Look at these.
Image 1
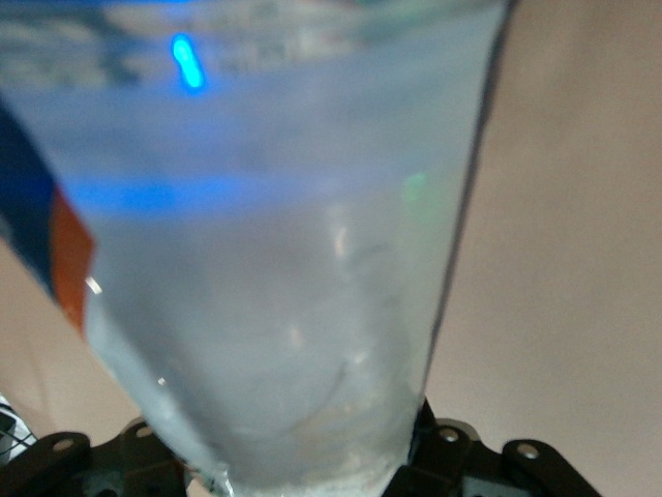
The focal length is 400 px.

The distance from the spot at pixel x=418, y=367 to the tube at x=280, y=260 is 5.6 inches.
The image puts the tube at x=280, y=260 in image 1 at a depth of 7.8 inches.
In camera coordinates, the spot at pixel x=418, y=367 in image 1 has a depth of 11.1 inches.
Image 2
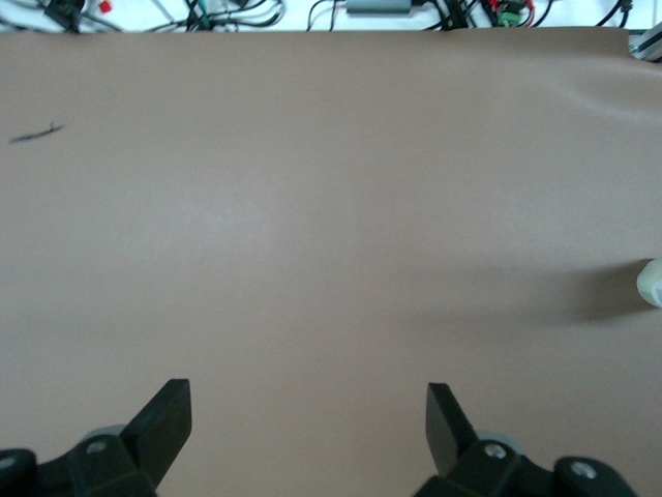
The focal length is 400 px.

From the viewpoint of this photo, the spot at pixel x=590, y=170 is 22.8 inches away.
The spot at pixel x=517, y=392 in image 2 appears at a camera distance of 23.3 inches.
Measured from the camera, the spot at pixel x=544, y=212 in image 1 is 8.3 inches away.
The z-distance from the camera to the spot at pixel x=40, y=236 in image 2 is 24.3 inches.
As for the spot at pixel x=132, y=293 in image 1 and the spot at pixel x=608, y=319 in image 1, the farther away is the spot at pixel x=608, y=319 in image 1.
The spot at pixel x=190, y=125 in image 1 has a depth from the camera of 7.2 inches.
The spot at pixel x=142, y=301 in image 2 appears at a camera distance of 24.2 inches.
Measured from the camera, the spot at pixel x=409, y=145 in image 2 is 23.2 inches away.
